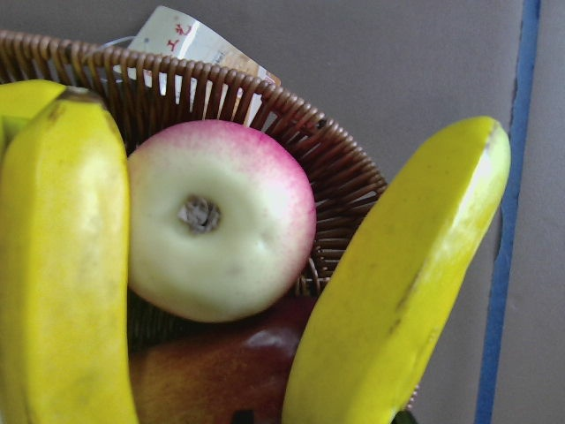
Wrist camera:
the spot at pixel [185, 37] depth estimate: 20.0 cm
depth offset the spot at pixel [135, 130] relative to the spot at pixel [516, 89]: -3.3 cm
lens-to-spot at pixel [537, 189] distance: 22.8 cm
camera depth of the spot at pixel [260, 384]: 13.6 cm
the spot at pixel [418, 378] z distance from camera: 11.2 cm
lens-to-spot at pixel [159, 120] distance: 18.6 cm
